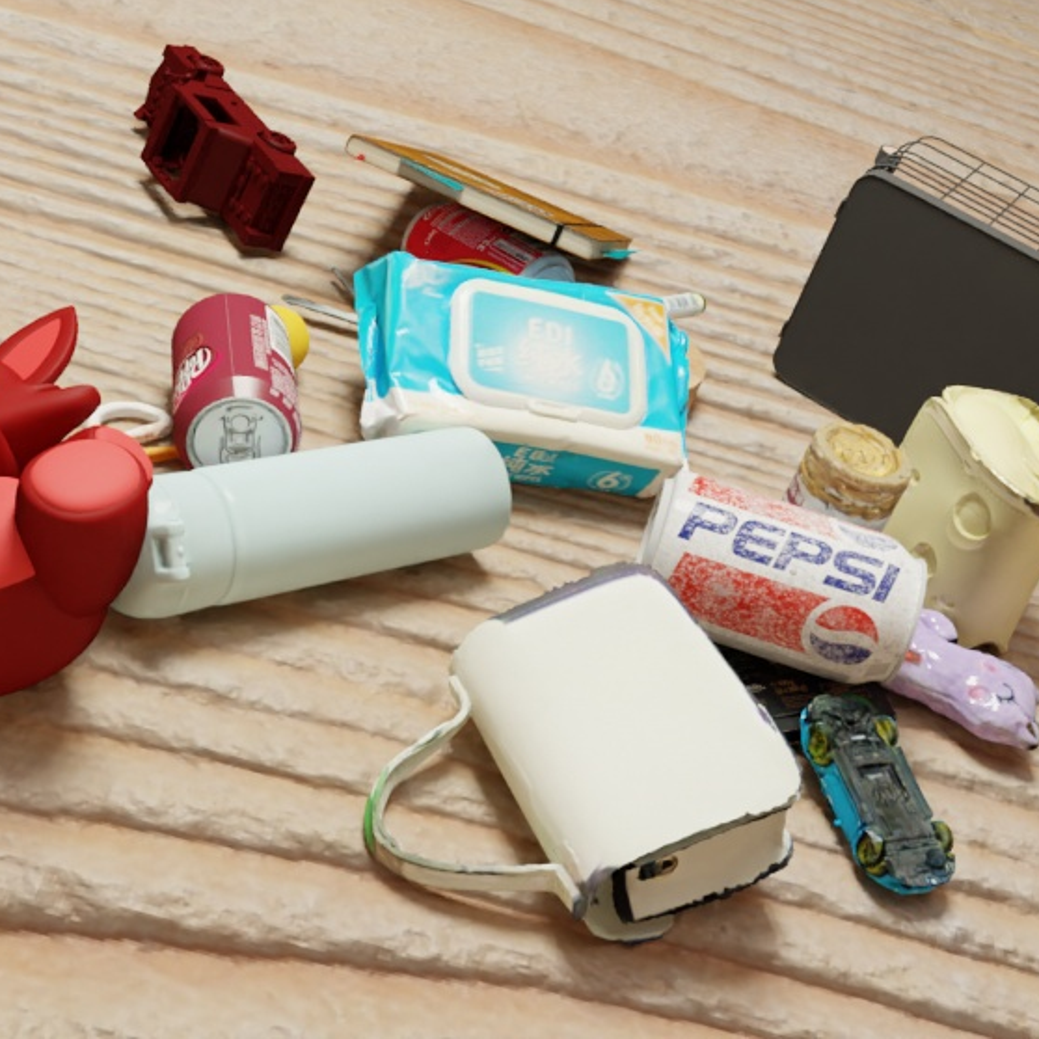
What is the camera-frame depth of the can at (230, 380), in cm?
88.4
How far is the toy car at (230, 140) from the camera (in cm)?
109.7
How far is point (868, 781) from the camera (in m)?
0.797
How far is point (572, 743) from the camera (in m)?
0.710
